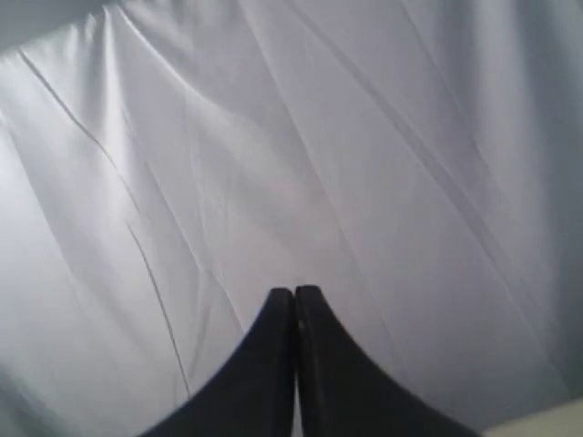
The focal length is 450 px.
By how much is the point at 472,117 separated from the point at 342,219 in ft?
0.673

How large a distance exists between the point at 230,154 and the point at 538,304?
437 millimetres

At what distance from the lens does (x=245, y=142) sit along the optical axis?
0.588m

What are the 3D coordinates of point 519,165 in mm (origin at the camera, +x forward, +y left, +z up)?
(562, -285, 43)

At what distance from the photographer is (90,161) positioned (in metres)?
0.608

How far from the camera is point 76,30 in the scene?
588mm

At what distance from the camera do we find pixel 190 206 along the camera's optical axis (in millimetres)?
600

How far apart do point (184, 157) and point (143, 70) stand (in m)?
0.125

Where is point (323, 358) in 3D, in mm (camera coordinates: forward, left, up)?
(81, -6, -29)

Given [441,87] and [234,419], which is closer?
[234,419]

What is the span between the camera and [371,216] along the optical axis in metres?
0.582

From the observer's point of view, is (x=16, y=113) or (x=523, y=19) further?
(x=16, y=113)

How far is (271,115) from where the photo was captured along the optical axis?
0.583 metres

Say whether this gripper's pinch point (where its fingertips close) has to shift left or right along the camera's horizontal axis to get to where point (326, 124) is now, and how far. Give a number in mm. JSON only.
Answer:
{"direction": "right", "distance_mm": 45}

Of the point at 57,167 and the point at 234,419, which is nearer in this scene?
the point at 234,419

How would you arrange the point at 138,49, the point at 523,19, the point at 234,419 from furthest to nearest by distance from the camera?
1. the point at 138,49
2. the point at 523,19
3. the point at 234,419

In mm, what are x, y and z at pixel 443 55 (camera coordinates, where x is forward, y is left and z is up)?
(560, -189, 178)

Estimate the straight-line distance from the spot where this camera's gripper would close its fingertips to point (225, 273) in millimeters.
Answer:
494

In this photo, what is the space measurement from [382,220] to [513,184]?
167 mm

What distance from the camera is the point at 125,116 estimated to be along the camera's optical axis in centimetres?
59.7

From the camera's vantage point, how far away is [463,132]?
1.861ft

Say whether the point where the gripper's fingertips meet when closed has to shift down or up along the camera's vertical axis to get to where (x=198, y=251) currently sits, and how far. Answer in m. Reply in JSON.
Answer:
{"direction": "down", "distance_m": 0.036}

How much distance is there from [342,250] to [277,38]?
0.937 feet

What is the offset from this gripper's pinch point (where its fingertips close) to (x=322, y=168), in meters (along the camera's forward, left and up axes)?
(0.462, -0.041, 0.074)

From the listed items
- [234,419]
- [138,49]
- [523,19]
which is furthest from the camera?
[138,49]

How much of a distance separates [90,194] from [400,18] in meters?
0.463

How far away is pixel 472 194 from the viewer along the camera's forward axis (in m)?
0.571
